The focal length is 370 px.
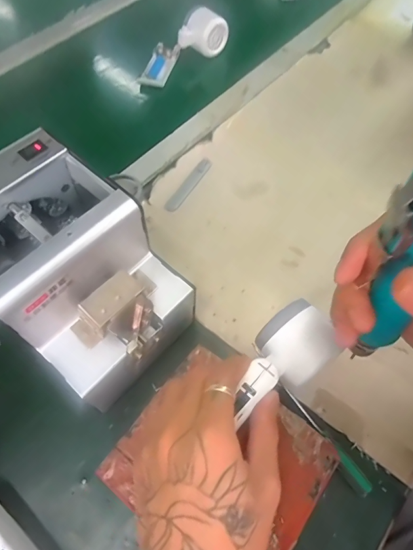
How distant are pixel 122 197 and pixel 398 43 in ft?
1.927

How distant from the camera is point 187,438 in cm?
21.8

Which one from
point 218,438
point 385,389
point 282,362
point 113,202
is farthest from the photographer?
point 385,389

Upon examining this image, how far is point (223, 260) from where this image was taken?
1.377 ft

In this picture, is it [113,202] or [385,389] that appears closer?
[113,202]

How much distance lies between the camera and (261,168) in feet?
1.597

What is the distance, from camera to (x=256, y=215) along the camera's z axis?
45.3cm

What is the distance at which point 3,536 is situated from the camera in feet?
0.872

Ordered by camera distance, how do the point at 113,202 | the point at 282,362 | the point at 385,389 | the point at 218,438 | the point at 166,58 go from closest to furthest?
the point at 218,438, the point at 113,202, the point at 282,362, the point at 385,389, the point at 166,58

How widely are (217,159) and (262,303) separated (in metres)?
0.211

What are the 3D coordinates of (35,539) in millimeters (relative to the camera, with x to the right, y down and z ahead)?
(-135, 208, 293)

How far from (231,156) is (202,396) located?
34.9 cm

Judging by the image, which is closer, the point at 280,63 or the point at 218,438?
the point at 218,438

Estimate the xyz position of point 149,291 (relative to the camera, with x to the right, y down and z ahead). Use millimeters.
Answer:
(-48, 14, 311)

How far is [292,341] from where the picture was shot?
0.297 meters

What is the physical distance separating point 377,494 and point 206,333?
20.1cm

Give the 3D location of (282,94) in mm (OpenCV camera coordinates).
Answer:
(113, -269, 551)

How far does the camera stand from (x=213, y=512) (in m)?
0.201

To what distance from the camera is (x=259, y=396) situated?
0.273m

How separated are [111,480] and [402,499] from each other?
24.0cm

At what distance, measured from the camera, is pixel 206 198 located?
462 mm

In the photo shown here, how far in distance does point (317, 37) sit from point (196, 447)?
65.8cm

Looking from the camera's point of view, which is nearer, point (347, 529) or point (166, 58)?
point (347, 529)
